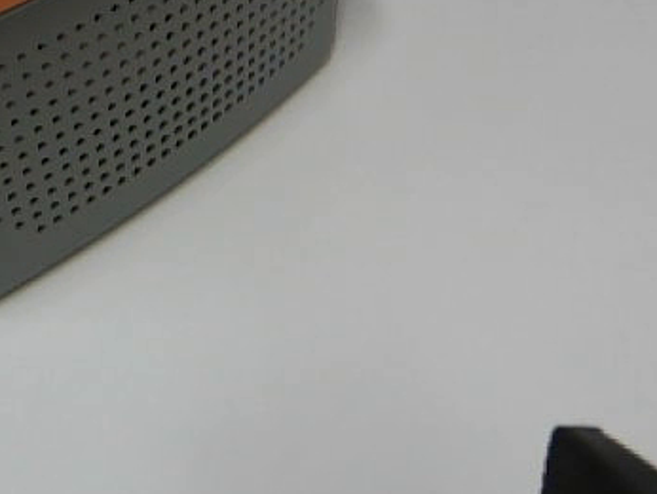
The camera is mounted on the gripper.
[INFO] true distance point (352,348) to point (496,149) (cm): 17.7
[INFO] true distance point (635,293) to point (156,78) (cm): 27.2
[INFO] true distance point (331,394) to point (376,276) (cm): 8.0
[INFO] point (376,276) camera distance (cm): 50.5
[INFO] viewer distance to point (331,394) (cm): 45.3
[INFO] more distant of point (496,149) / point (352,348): point (496,149)
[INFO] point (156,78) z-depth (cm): 47.1
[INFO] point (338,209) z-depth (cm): 53.7
